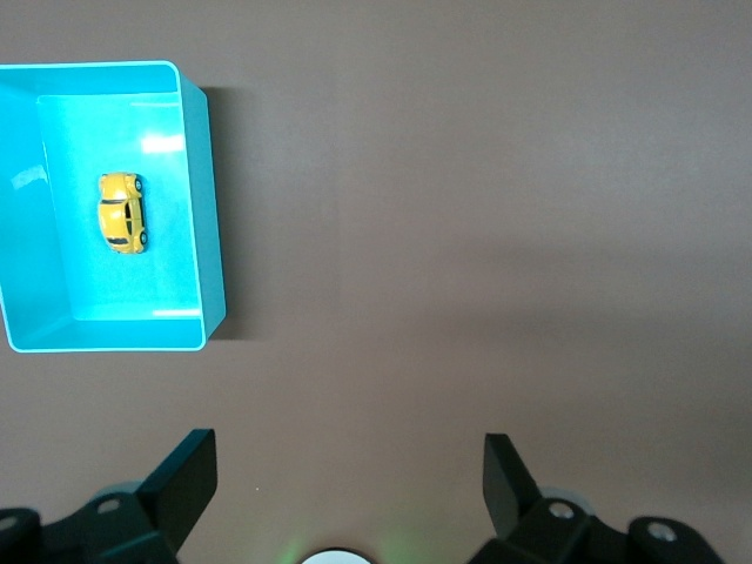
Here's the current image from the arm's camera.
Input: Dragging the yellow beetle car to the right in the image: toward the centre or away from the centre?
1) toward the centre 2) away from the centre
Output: 1
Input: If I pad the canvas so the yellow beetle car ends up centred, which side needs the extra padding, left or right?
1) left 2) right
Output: 1
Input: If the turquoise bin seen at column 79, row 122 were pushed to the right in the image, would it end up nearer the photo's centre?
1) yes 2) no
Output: 1
